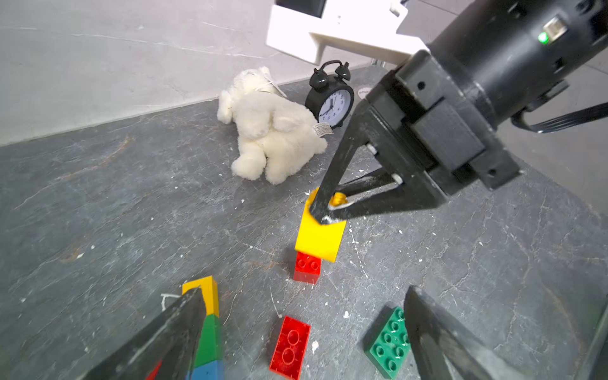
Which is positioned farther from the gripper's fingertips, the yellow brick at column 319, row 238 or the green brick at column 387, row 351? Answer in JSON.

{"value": "green brick"}

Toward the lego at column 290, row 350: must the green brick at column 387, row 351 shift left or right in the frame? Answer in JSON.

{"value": "left"}

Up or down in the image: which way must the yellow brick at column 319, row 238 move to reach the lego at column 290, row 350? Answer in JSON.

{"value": "down"}

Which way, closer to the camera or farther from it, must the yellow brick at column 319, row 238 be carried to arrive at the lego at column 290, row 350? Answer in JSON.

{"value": "farther"}

